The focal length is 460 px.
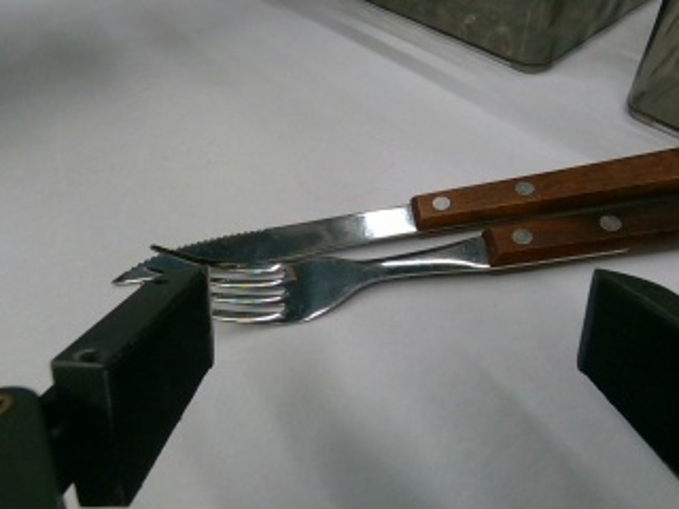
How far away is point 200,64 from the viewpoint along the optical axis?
0.256 meters

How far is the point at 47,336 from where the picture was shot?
0.155 m

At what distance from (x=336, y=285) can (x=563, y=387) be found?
0.070 metres

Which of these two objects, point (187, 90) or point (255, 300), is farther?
point (187, 90)

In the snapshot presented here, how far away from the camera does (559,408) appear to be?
11.5 centimetres

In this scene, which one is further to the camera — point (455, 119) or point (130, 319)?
point (455, 119)

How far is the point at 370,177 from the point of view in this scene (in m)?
0.178

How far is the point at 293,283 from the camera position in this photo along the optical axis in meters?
0.150

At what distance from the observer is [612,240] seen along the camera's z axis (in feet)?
0.439

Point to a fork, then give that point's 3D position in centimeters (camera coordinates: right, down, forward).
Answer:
[410, 264], at (2.2, 0.3, 14.5)

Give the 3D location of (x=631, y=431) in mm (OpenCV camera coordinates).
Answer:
(70, 43, 109)

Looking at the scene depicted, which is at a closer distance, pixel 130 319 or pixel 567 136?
pixel 130 319

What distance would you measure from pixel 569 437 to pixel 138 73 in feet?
0.886

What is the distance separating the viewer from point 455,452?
112 millimetres

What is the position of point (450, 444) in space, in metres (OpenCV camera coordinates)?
(0.028, 0.047, 0.114)

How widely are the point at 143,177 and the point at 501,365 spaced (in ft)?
0.535

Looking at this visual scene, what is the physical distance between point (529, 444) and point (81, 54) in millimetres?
322

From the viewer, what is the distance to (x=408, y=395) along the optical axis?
0.404 ft

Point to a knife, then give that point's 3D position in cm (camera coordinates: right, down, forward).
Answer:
(453, 213), at (3.7, -1.3, 14.9)
